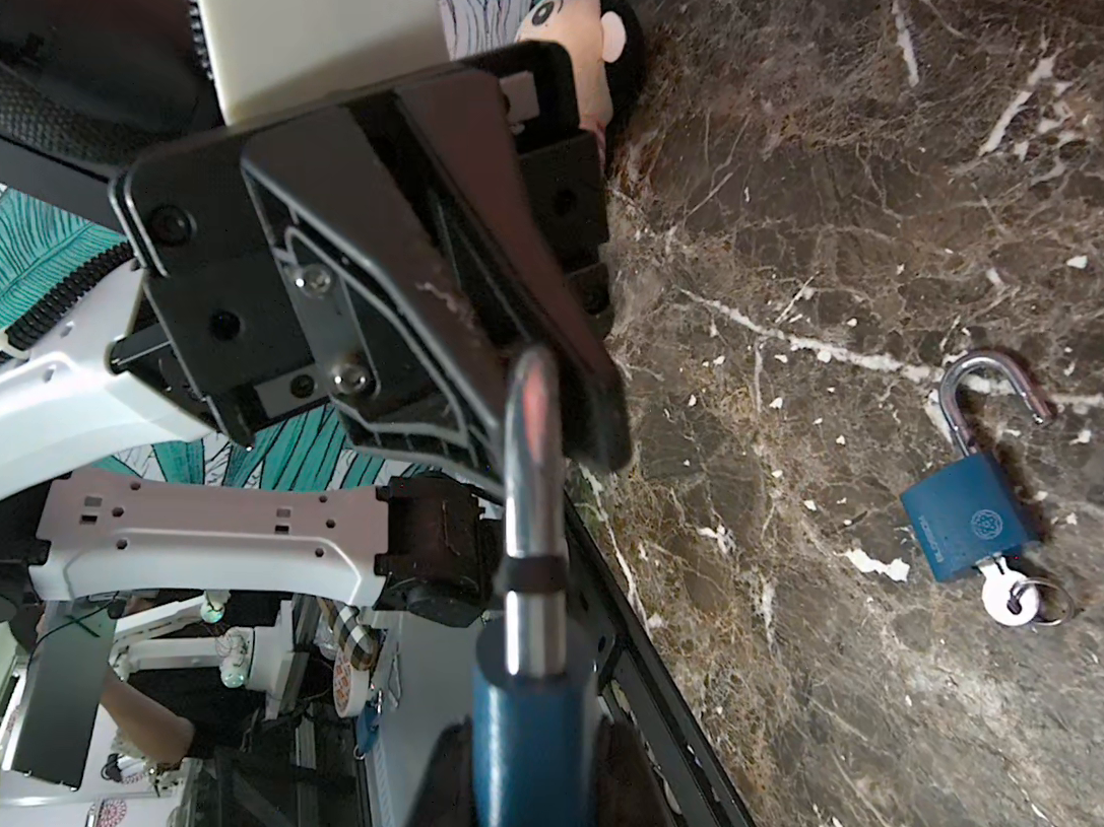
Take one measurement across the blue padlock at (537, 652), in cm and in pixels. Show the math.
Physical size ≈ 1.2 cm
Edges: (476, 651), (591, 654)
Size in the image = √((591 - 476)² + (654 - 651)²) = 115 px
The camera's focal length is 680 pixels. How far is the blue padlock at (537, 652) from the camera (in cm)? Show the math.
Depth = focal length × physical size / size in the image = 680 × 1.2 / 115 = 7.1 cm
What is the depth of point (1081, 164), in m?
0.25
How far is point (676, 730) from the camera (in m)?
0.40
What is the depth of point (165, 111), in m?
0.19
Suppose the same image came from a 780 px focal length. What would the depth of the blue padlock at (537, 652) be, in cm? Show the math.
Depth = focal length × physical size / size in the image = 780 × 1.2 / 115 = 8.1 cm
